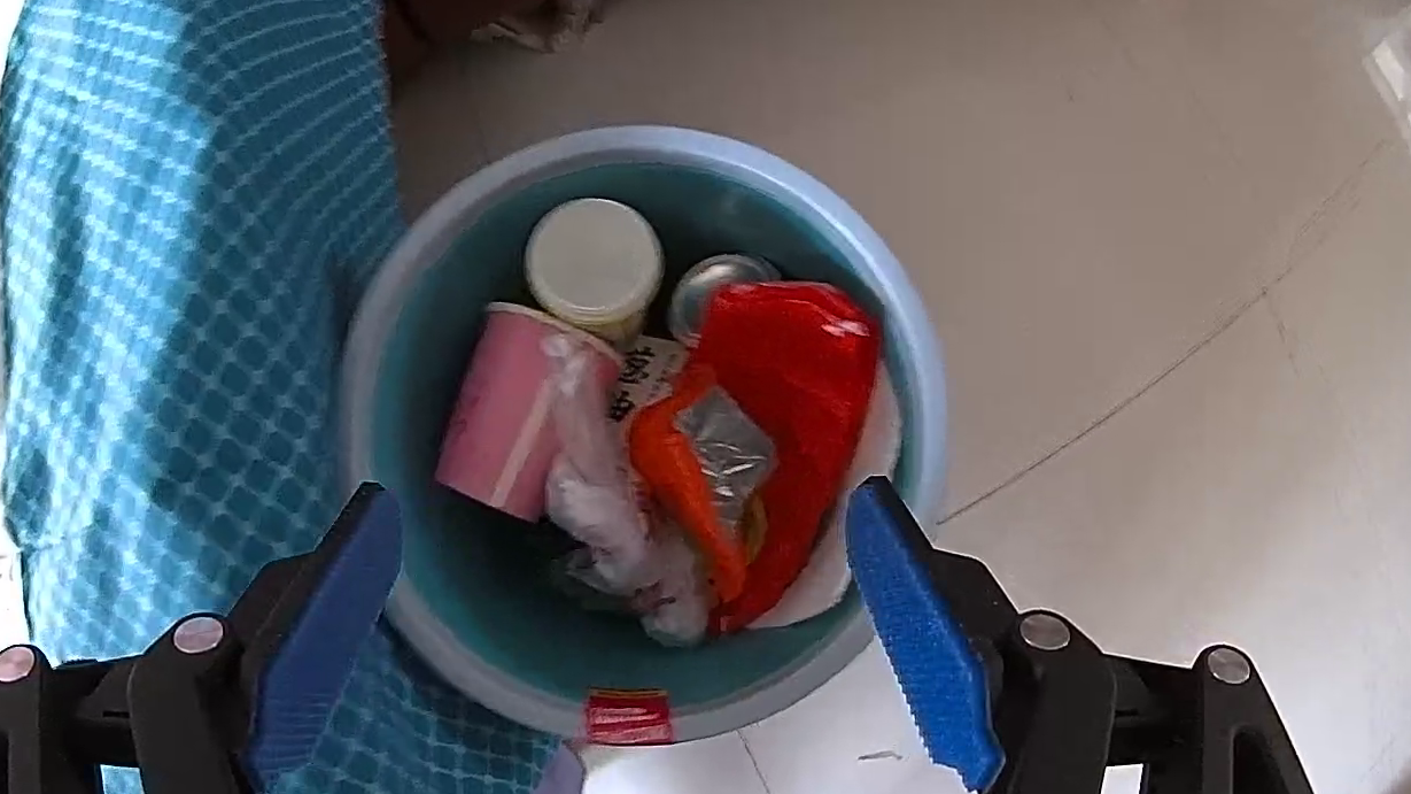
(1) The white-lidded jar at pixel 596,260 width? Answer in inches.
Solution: 2.3 inches
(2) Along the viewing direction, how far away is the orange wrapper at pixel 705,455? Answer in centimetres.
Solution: 27.4 centimetres
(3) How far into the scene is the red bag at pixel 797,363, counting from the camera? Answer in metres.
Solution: 0.280 metres
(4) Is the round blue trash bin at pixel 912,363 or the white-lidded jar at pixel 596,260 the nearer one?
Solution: the round blue trash bin
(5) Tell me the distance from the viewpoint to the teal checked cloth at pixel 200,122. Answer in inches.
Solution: 8.7 inches
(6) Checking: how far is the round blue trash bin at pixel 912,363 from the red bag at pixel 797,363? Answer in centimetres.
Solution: 5.3 centimetres
